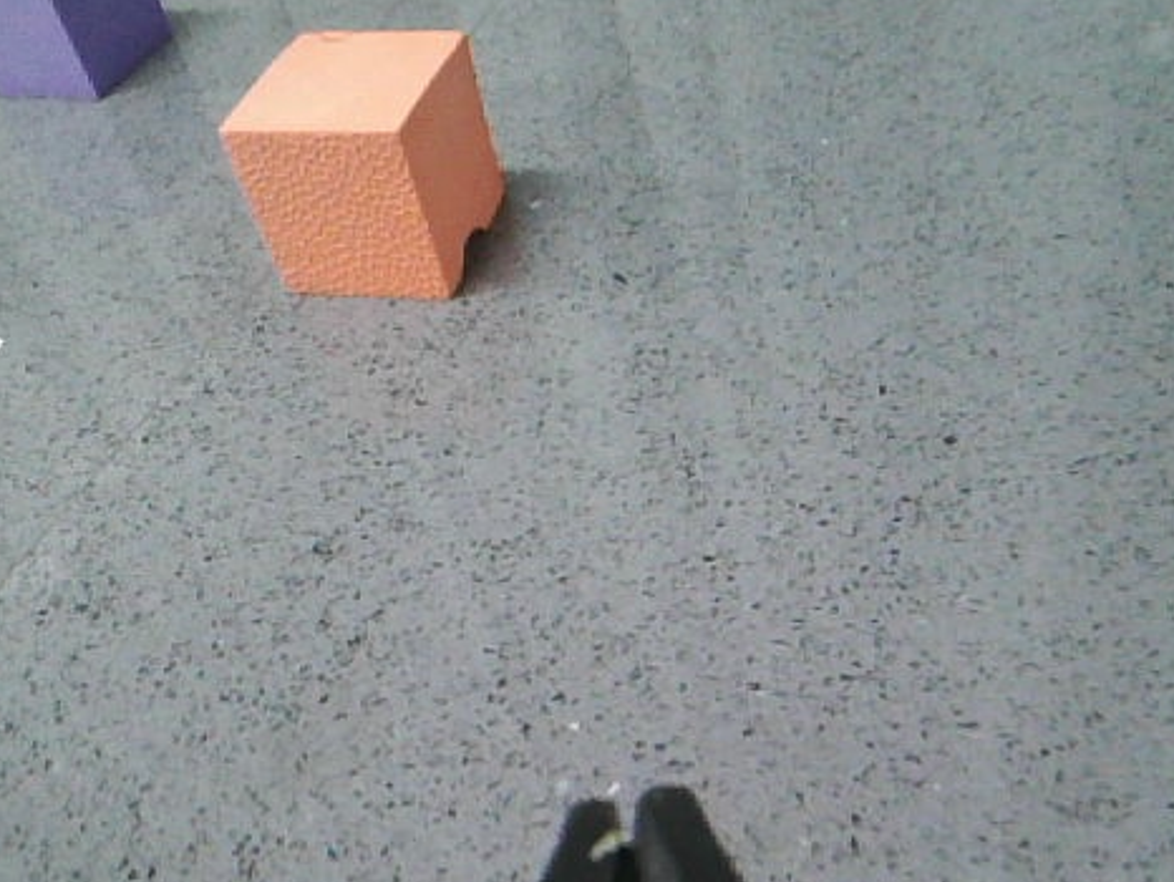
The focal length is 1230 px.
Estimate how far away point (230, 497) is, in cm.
34.1
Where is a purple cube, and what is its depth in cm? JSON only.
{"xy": [44, 36], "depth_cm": 53.2}
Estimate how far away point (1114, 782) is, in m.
0.234
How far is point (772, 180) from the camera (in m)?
0.402
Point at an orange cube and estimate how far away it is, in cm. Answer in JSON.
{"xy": [359, 144], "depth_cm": 35.4}
